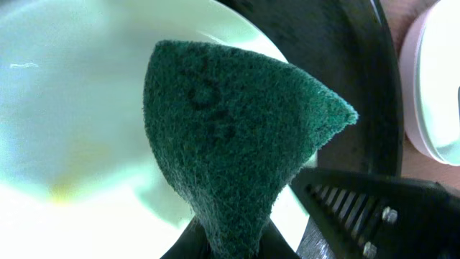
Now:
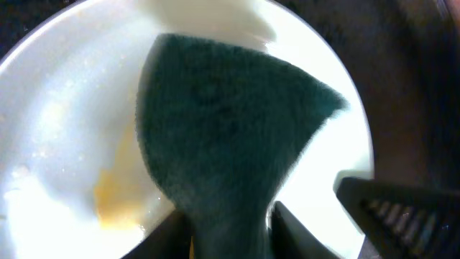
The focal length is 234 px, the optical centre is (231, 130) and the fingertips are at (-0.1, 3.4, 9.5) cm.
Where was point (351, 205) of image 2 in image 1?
[299, 189]
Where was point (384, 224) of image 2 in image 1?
[324, 203]
